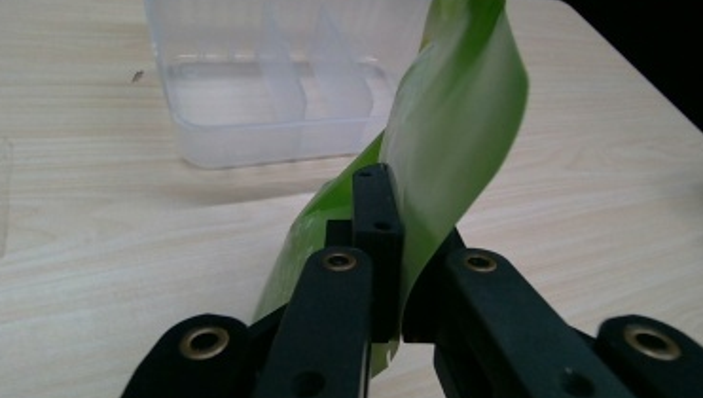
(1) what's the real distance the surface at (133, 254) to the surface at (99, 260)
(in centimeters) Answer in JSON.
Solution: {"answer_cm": 2}
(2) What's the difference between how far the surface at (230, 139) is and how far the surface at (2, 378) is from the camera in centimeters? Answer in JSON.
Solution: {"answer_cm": 7}
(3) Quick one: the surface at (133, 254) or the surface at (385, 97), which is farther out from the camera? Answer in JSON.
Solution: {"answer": "surface at (385, 97)"}
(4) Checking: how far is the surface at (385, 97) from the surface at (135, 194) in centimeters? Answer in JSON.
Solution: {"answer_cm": 24}
